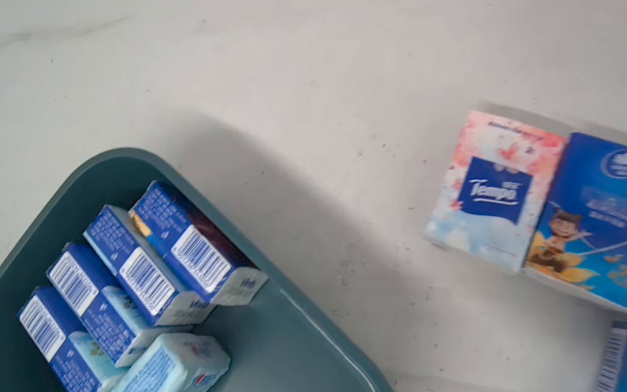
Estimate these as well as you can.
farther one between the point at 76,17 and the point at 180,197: The point at 76,17.
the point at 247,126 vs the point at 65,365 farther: The point at 247,126.
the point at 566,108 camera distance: 0.24m.
